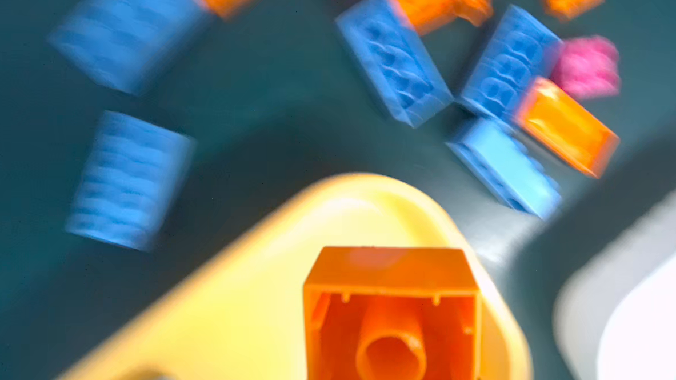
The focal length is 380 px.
For someone facing the lens head-on, which arm, left or right, could reach the small light-blue brick seen at [492, 154] without crossing their body?
A. left B. right
-> A
If this photo were mirrored horizontally, would the blue brick seen at [386, 44] appear to the left or right of the small light-blue brick seen at [492, 154]?
A. right B. left
-> A
